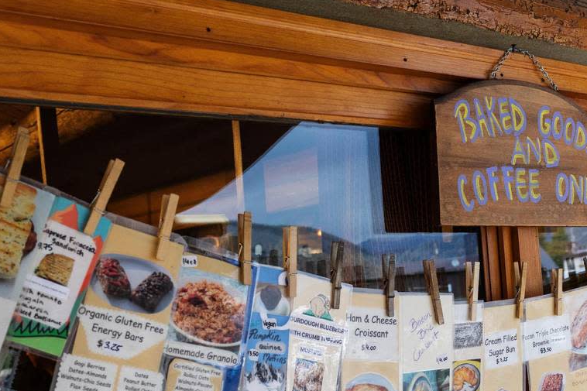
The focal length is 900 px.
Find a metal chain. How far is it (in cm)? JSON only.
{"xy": [530, 56], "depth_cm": 137.0}
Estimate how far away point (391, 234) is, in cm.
129.4
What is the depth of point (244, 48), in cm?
108.0
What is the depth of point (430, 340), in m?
1.205
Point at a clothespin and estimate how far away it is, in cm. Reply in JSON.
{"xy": [15, 166], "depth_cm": 88.2}
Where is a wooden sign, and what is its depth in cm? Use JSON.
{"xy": [519, 158], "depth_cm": 130.7}
